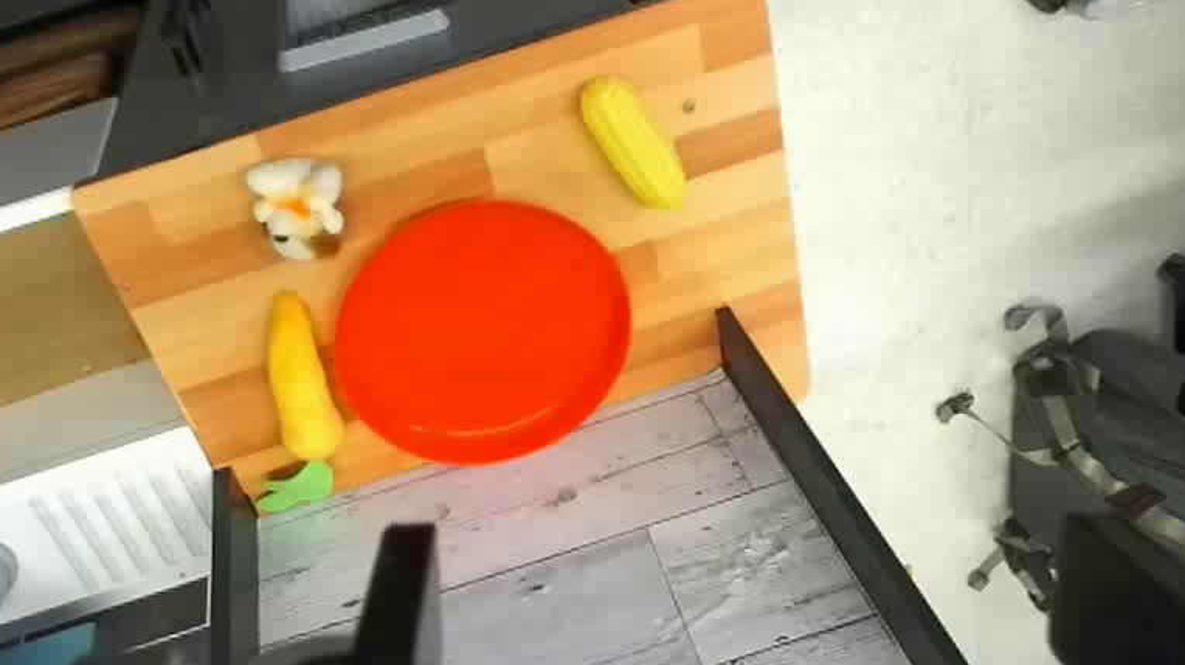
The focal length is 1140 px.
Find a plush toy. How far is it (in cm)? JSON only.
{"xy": [293, 205], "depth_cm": 60.9}
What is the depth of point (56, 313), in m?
0.738
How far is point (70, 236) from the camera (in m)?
0.711
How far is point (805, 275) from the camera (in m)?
1.329
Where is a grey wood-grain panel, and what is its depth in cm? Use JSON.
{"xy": [560, 620], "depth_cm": 61.7}
